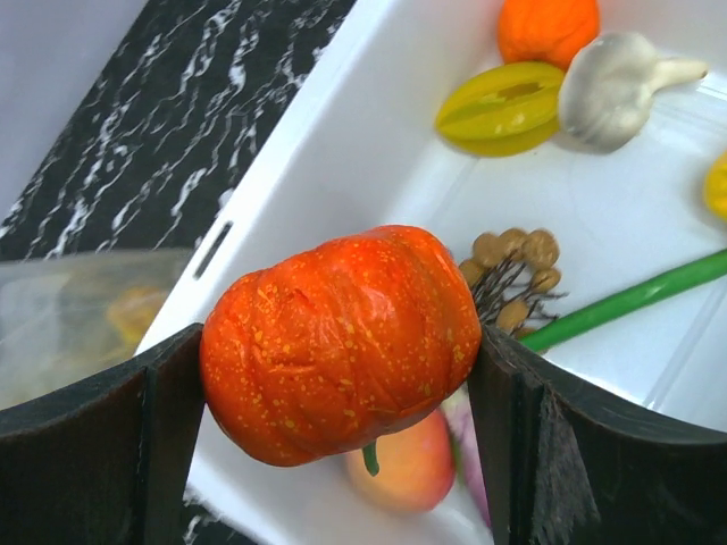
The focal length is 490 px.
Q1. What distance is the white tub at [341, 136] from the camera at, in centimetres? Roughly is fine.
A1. It's about 30 centimetres away.

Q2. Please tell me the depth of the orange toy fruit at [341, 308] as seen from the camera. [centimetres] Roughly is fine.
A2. That's 10 centimetres.

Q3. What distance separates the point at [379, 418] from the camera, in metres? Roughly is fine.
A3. 0.11 metres from the camera.

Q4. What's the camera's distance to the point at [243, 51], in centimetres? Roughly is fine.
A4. It's 50 centimetres away.

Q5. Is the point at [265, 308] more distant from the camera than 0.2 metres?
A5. no

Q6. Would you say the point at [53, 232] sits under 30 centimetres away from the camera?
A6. no

